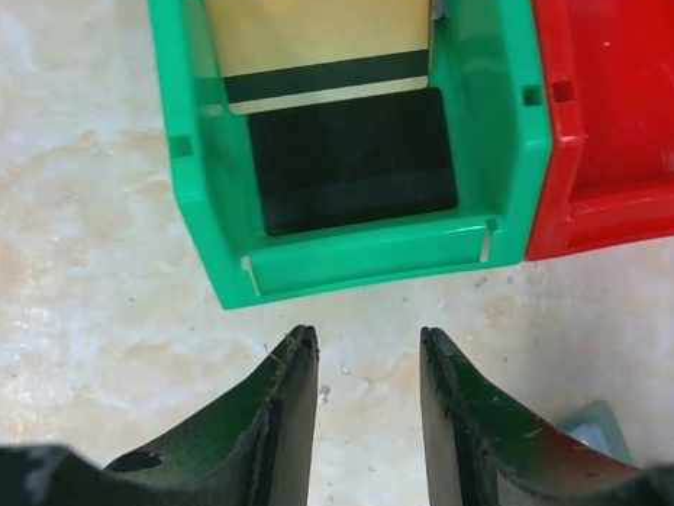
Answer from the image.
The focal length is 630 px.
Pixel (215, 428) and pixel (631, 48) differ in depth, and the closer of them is pixel (215, 428).
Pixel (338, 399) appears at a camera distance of 27.7 cm.
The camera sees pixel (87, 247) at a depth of 27.5 cm.
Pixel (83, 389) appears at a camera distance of 27.5 cm.
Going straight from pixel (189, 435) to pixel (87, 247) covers 21.1 cm.
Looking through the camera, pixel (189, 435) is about 8.5 cm away.
